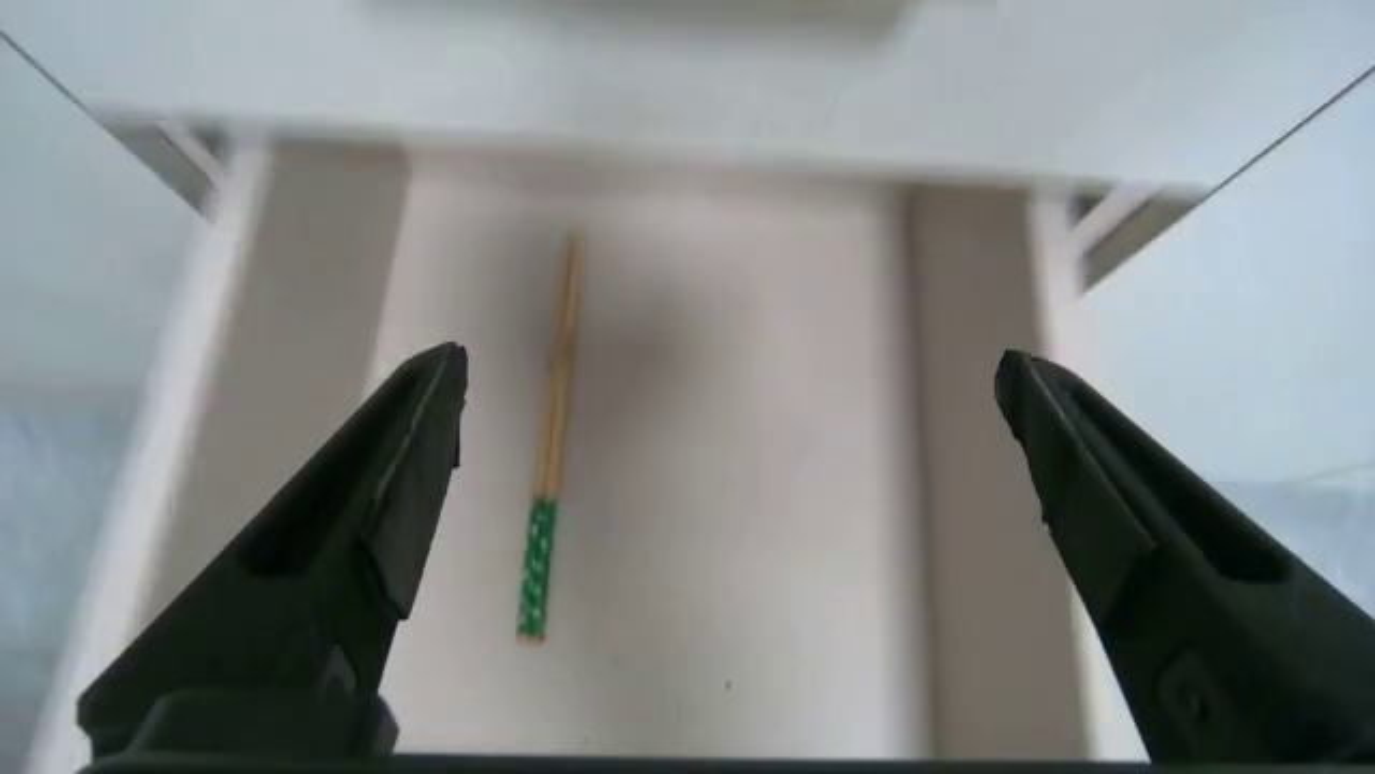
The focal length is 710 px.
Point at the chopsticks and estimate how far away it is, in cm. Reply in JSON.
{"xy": [546, 478], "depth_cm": 38.5}
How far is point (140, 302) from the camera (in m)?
0.396
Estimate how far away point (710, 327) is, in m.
0.417
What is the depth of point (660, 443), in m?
0.396
